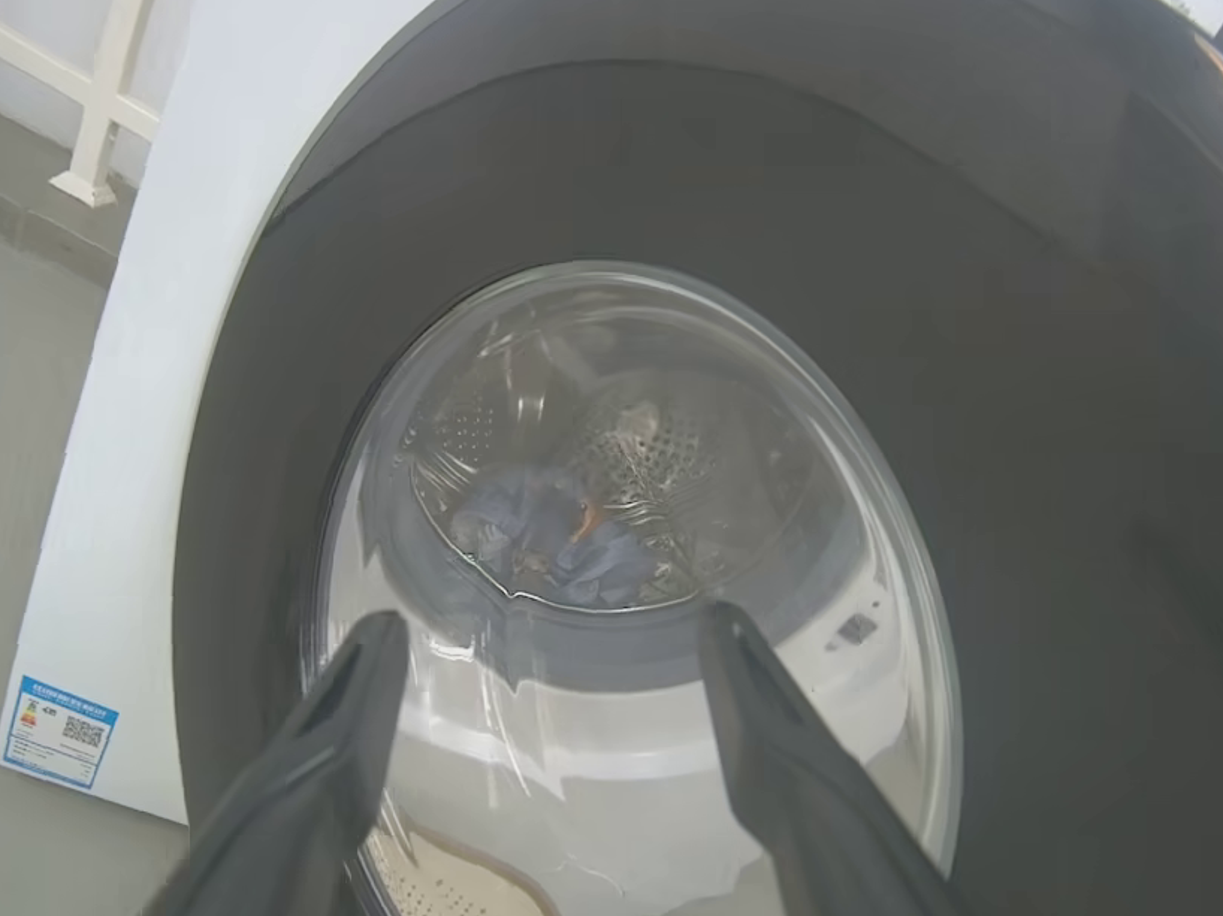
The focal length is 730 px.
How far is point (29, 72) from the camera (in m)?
0.880
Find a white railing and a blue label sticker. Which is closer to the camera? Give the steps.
White railing: pixel (97, 88), depth: about 87.6 cm
Blue label sticker: pixel (65, 723), depth: about 49.6 cm
Comparison: 49.6 < 87.6
Answer: blue label sticker
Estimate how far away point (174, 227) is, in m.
0.330
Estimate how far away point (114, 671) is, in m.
0.469
